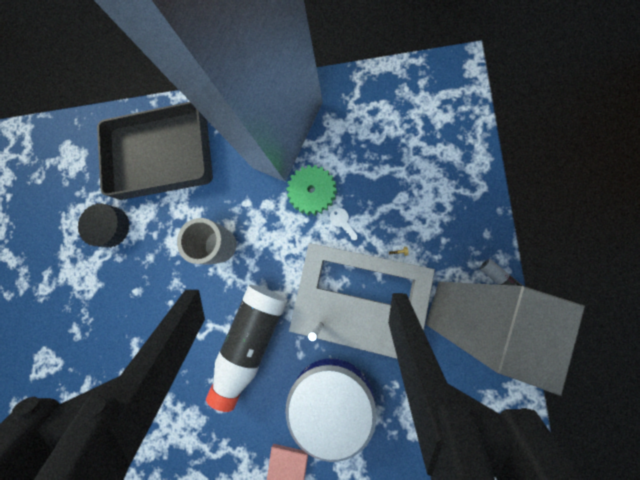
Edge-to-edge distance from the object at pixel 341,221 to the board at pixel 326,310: 14 mm
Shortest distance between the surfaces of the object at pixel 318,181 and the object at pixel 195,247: 73 mm
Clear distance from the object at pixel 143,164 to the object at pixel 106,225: 9 mm
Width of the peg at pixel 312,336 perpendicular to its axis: 6 mm
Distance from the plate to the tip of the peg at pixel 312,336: 62 mm
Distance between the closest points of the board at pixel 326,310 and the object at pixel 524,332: 4 mm
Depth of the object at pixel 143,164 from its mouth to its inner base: 19 mm
